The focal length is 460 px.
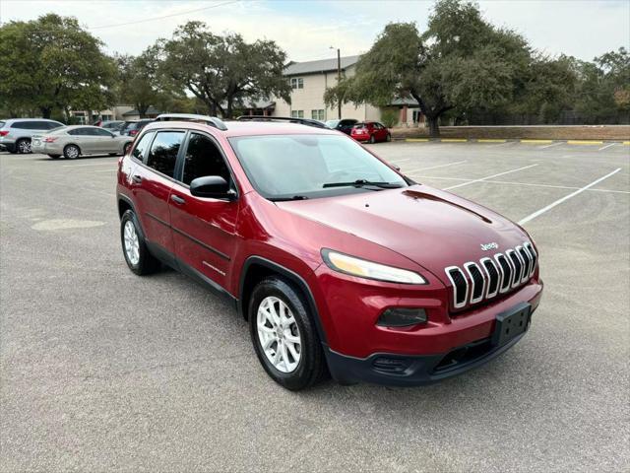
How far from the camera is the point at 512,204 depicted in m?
9.36

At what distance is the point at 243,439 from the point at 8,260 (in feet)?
15.5

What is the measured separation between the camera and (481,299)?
2578mm

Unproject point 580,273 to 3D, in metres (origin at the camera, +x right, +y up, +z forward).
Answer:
(3.02, -0.42, 5.27)

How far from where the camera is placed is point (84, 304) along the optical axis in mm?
4340

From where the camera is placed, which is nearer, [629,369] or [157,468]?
[157,468]

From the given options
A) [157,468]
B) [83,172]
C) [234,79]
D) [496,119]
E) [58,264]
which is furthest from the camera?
[496,119]

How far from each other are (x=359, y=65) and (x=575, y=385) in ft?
120

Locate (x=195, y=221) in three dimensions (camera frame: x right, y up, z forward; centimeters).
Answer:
(-95, 12, 369)

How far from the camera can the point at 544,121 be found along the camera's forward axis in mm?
49906

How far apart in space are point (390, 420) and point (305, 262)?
1.05 meters

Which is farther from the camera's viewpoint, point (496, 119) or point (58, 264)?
point (496, 119)

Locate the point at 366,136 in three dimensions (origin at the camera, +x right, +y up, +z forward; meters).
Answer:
(3.42, 6.62, 30.64)

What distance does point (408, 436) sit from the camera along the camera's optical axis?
2568 mm

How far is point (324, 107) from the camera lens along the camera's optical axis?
52469 mm

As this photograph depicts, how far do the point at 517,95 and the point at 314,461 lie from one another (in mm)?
36164

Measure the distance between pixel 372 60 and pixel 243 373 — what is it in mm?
35120

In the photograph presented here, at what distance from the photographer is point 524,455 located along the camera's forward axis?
242cm

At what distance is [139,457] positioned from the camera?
7.89 ft

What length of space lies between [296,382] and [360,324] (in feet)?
2.35

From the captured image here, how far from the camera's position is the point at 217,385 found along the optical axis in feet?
10.0

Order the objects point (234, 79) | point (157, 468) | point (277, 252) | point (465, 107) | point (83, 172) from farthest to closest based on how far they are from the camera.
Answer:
1. point (234, 79)
2. point (465, 107)
3. point (83, 172)
4. point (277, 252)
5. point (157, 468)

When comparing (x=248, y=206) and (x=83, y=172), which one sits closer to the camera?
(x=248, y=206)
